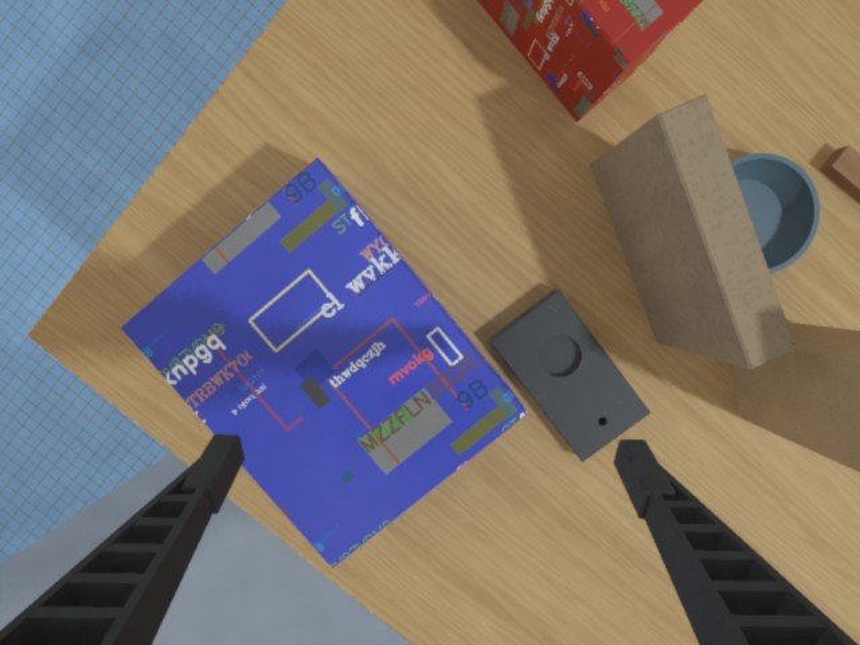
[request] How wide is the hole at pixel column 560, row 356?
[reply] about 0.8 inches
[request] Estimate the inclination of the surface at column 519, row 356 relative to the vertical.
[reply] about 90 deg
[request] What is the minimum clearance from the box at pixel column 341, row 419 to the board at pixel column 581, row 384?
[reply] about 0.2 inches
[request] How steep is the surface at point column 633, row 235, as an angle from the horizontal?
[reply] about 90 deg
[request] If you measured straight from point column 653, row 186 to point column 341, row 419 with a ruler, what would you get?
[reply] about 6.0 inches
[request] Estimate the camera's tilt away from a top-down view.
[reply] about 5 deg
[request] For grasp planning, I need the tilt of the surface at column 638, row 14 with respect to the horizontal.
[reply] about 0 deg
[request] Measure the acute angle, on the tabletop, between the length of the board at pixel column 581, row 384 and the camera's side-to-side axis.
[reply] about 52 deg
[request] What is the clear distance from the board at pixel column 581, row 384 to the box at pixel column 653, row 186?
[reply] about 1.0 inches
